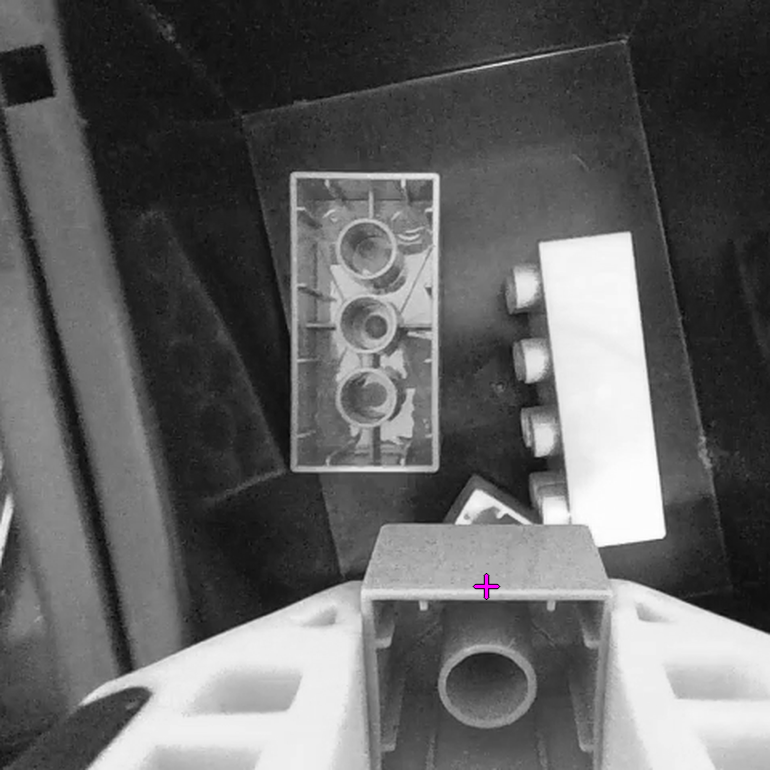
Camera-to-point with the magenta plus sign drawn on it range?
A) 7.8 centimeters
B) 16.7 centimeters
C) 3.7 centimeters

A

